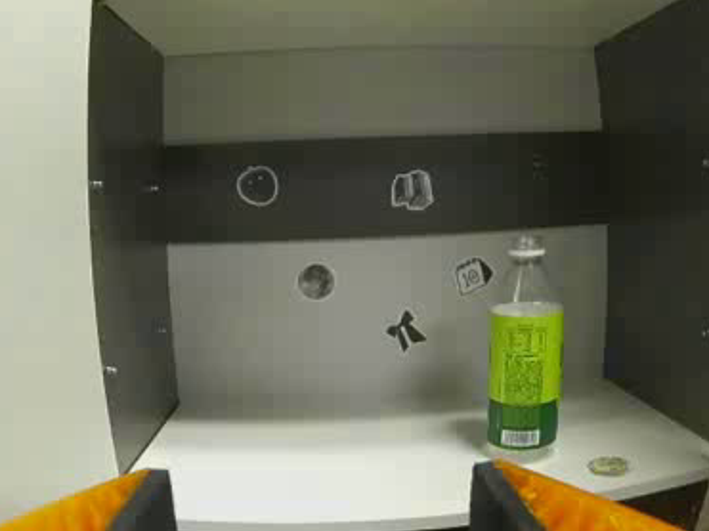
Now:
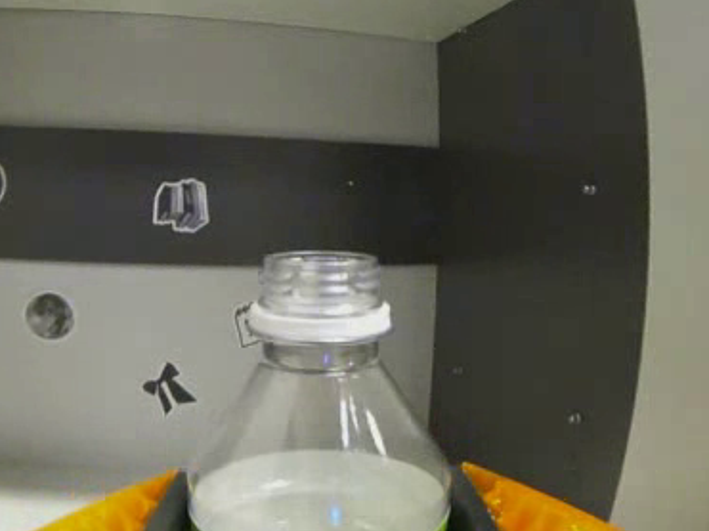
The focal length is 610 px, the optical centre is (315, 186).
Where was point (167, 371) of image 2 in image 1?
[404, 317]
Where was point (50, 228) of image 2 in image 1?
[311, 215]
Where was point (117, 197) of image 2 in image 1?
[362, 188]
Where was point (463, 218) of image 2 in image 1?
[622, 188]
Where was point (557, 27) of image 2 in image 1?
[678, 37]
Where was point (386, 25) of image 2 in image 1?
[551, 40]
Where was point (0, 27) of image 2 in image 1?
[252, 66]
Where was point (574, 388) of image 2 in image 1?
[703, 310]
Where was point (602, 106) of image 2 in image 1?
[708, 104]
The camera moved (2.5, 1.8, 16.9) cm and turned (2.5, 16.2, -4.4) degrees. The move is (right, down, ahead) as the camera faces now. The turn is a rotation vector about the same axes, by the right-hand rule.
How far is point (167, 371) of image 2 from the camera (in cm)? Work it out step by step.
Match in image 1: (404, 317)
Lens distortion: too large to triangulate
Depth by eye: about 47.5 cm
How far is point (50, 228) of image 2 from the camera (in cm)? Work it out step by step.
Match in image 1: (311, 215)
Lens distortion: too large to triangulate
Depth by eye: about 45.5 cm
